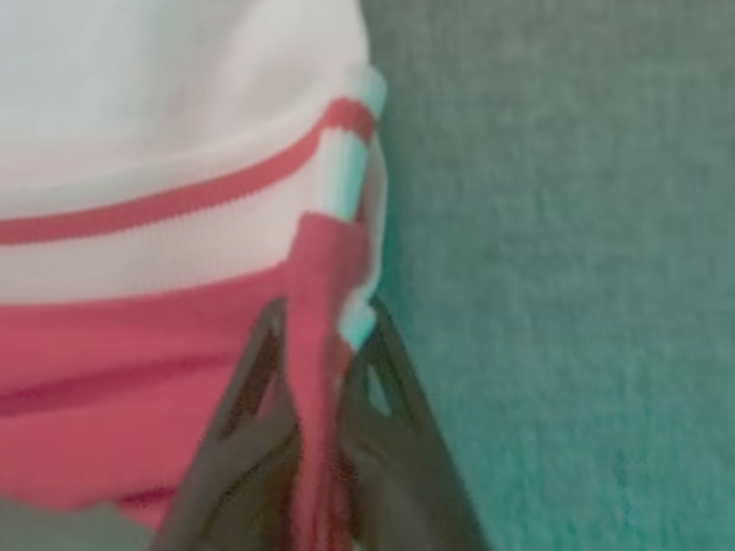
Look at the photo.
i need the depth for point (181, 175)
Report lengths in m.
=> I'd say 0.109 m.
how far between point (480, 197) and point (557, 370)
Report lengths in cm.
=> I get 2.5 cm.
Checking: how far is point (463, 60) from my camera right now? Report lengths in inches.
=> It's 4.2 in away.
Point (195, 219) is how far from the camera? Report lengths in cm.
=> About 10.9 cm.
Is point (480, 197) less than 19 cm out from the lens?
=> Yes
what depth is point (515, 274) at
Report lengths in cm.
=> I'd estimate 10.6 cm.
